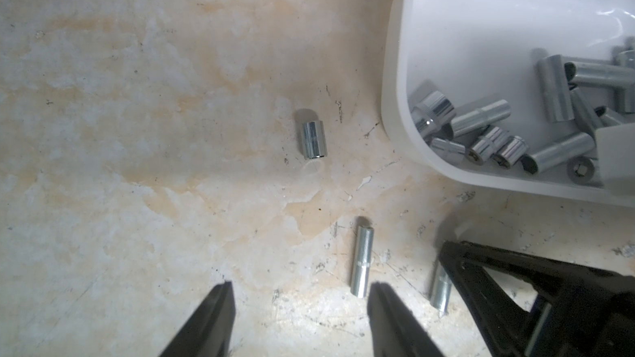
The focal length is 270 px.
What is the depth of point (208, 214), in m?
0.20
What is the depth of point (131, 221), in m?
0.20
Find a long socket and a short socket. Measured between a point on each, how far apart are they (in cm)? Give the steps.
Long socket: pixel (576, 144), depth ≈ 20.6 cm
Short socket: pixel (493, 138), depth ≈ 20.6 cm
Difference in the image plane ≈ 6.4 cm
Depth difference = 20.6 - 20.6 = 0.0 cm
Total distance = √(difference in the image plane² + depth difference²) = √(6.4² + 0.0²) = 6.4 cm
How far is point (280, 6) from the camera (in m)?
0.22
